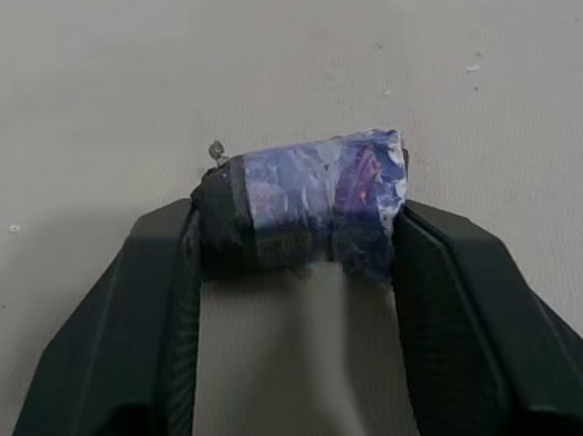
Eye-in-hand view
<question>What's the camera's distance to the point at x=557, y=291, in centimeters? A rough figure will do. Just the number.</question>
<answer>10</answer>
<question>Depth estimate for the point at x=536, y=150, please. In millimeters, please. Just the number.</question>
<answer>120</answer>
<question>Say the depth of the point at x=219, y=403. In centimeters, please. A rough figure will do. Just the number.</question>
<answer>9</answer>
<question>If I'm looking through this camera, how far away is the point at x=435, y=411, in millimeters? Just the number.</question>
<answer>85</answer>
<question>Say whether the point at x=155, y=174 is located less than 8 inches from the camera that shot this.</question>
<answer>Yep</answer>
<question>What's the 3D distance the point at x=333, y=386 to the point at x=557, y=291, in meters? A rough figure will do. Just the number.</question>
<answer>0.04</answer>
